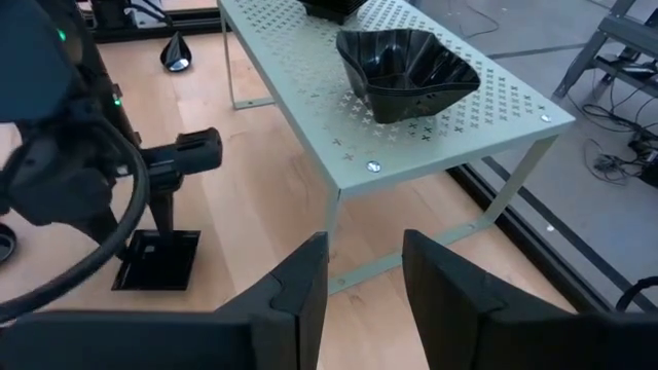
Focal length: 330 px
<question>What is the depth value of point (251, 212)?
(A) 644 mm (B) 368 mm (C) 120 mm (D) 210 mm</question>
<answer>(B)</answer>
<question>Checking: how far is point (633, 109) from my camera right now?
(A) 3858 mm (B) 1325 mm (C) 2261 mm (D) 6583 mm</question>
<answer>(C)</answer>
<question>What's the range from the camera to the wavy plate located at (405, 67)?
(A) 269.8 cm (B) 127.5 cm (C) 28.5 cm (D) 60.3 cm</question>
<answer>(C)</answer>
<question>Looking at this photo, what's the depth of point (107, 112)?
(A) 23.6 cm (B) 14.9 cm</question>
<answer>(A)</answer>
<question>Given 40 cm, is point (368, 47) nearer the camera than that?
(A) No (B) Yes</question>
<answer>(B)</answer>
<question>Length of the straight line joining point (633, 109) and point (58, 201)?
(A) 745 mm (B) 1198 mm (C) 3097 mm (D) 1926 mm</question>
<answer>(C)</answer>
